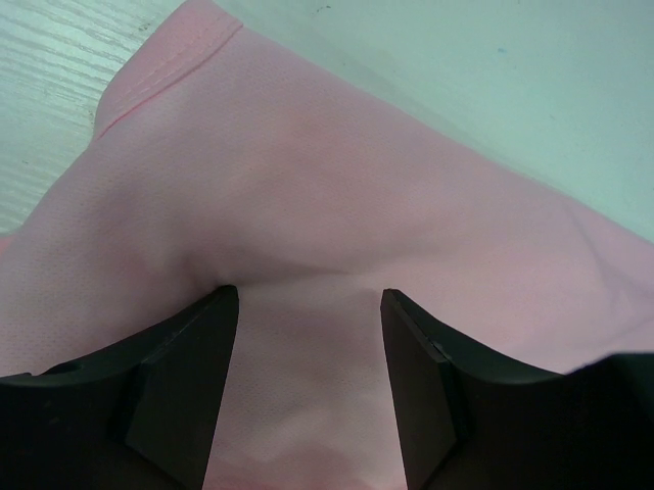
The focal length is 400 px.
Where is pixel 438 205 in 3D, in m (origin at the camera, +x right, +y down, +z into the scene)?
(0.050, -0.020, 0.171)

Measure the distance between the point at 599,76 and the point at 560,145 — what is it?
4.4 centimetres

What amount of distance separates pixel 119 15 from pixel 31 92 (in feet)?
0.118

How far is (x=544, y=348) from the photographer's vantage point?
0.660 ft

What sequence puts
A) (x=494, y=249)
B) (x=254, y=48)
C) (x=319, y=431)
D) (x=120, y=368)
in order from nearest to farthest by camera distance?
1. (x=120, y=368)
2. (x=254, y=48)
3. (x=319, y=431)
4. (x=494, y=249)

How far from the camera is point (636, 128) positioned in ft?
0.724

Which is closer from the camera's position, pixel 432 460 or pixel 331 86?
pixel 432 460

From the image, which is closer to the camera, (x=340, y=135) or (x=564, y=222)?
(x=340, y=135)

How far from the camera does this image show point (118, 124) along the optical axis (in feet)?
0.406

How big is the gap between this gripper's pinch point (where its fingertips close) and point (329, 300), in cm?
1.3

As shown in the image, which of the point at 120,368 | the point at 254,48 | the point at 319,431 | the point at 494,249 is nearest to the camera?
the point at 120,368

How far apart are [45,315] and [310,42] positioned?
13.0 cm

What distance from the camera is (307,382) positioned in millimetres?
160

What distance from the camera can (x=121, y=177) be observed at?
124 millimetres

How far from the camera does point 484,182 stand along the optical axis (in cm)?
18.2

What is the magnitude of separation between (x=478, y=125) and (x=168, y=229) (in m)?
0.141

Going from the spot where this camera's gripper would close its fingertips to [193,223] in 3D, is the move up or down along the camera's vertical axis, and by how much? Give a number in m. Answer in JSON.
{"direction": "up", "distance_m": 0.027}

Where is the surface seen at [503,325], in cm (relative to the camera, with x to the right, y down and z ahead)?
(8.7, 3.6, 19.2)

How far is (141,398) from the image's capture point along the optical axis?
0.074 m

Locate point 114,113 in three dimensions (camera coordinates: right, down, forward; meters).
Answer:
(-0.065, -0.043, 0.124)

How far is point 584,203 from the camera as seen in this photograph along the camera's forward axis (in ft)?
0.698

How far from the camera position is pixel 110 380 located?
6.4 cm

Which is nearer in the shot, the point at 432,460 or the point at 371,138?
the point at 432,460

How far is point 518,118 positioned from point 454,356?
153 mm

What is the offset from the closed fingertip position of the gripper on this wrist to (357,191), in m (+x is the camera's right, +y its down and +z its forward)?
(0.019, -0.040, 0.007)

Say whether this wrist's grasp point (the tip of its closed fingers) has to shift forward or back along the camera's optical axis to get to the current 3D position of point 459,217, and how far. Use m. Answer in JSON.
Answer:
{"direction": "forward", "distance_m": 0.027}

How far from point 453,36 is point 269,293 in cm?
13.4
